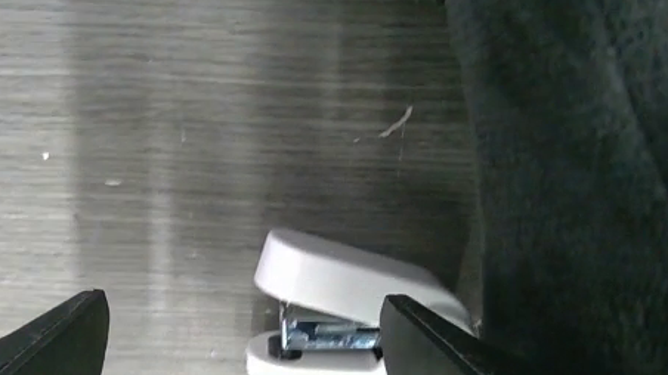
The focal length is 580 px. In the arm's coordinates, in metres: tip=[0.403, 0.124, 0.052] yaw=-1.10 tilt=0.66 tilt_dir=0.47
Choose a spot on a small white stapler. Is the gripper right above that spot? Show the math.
Small white stapler: pixel (328, 285)
Spot straight below the gripper: (244, 267)
Gap right in the picture ≈ 0.024 m
Gap up in the picture ≈ 0.001 m
Picture right, in the arm's axes = (cos(yaw), sin(yaw)) = (cos(-1.10), sin(-1.10)) = (0.454, -0.891)
Picture up, in the arm's axes = (-sin(yaw), cos(yaw)) = (0.891, 0.454)
Move = gap right · picture right + gap up · picture up = 0.024 · (0.454, -0.891) + 0.001 · (0.891, 0.454) = (0.012, -0.021) m
New position = tip + move = (0.403, 0.124) + (0.012, -0.021) = (0.415, 0.103) m
Distance to move = √(0.012² + (-0.021)²) = 0.024 m
Lined up (within 0.02 m)? 0.024 ≥ 0.02, so no
